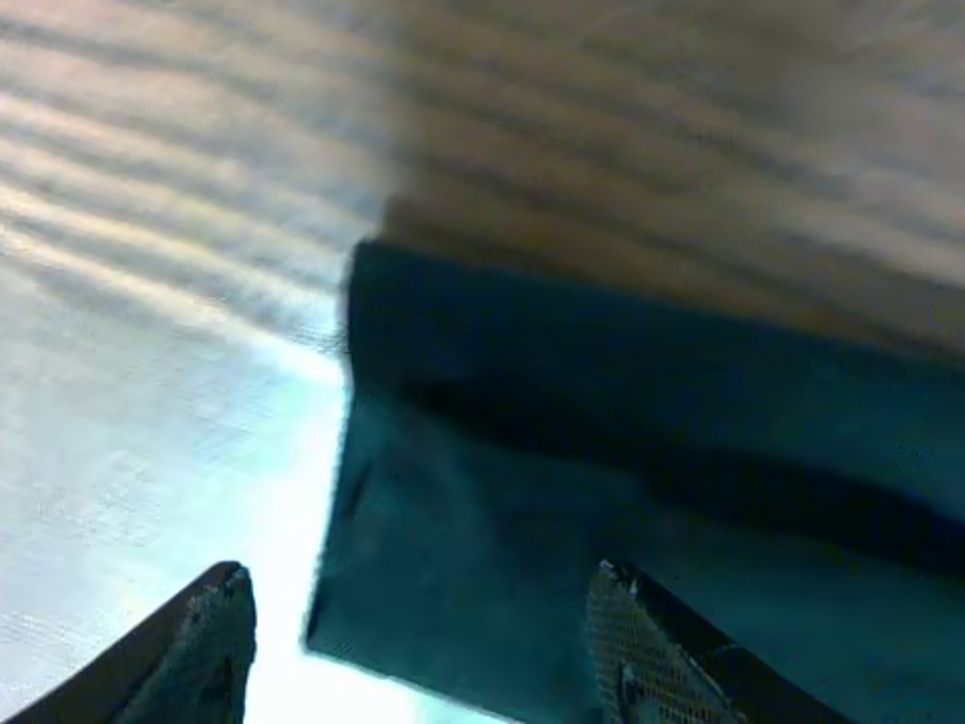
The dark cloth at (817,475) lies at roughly 13.1 cm from the camera.
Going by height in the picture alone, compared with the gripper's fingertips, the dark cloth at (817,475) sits higher.
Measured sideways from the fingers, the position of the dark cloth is 8.0 cm to the right.
